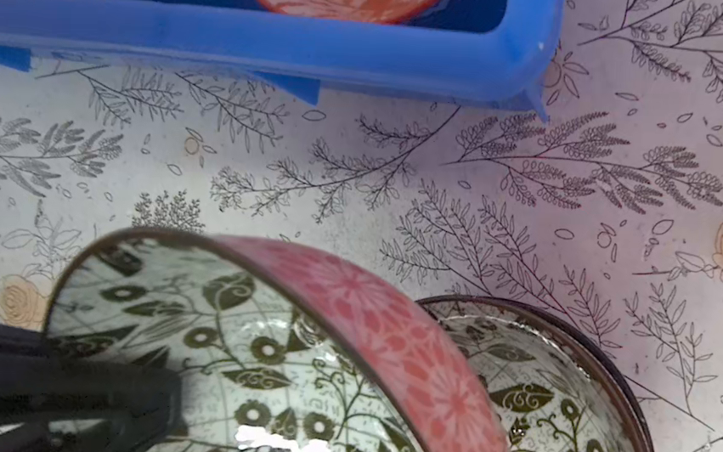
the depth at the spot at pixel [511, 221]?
23.9 cm
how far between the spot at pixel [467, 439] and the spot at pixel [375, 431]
6.3 cm
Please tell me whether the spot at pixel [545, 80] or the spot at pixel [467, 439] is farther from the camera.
the spot at pixel [545, 80]
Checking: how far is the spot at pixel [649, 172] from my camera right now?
21.6 cm
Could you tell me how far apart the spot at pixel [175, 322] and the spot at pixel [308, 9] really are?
11.5 cm
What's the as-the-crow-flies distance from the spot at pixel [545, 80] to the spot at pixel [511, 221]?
5.6 cm
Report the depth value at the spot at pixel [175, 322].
15.0 cm
